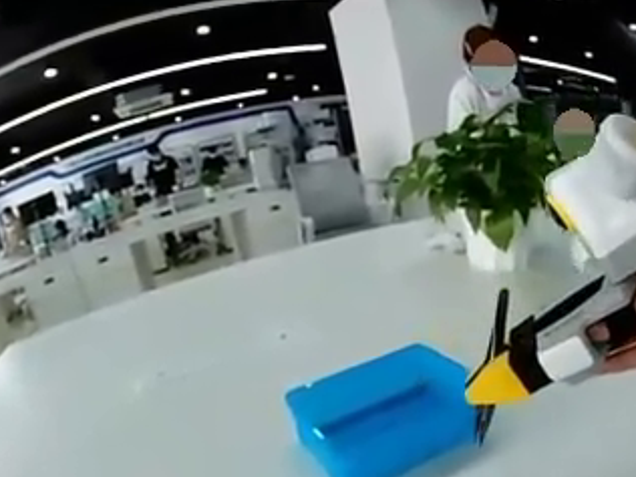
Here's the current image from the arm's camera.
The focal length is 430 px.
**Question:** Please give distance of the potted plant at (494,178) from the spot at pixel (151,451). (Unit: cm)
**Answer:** 64.4 cm.

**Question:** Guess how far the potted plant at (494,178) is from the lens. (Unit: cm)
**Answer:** 66.4 cm.

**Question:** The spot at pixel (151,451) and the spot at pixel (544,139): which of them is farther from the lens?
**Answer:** The spot at pixel (544,139).

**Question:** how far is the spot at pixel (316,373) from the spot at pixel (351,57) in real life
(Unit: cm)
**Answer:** 380.3 cm.

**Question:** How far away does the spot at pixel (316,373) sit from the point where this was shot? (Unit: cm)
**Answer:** 52.8 cm.

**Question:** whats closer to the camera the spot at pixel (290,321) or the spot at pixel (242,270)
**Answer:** The spot at pixel (290,321).

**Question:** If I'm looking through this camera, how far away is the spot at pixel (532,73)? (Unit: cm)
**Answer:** 522.7 cm.

